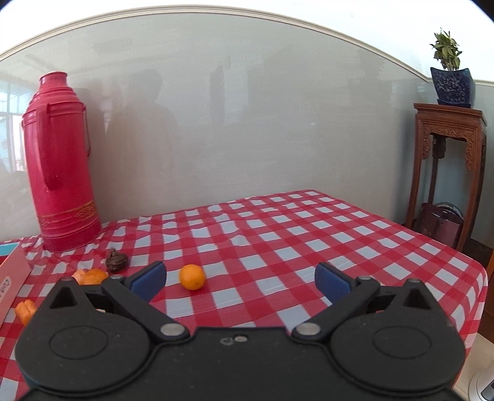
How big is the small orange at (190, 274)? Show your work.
Physical span ≈ 3.2 cm
Endpoints: (188, 264), (195, 290)
Span in the image = √((195 - 188)² + (290 - 264)²) = 27 px
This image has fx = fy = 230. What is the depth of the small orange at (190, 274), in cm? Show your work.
Depth = focal length × physical span / span in the image = 230 × 3.2 / 27 = 27.3 cm
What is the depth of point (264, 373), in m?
0.042
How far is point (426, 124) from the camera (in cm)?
62.1
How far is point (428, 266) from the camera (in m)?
0.244
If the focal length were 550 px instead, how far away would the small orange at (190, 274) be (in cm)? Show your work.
Depth = focal length × physical span / span in the image = 550 × 3.2 / 27 = 65.2 cm
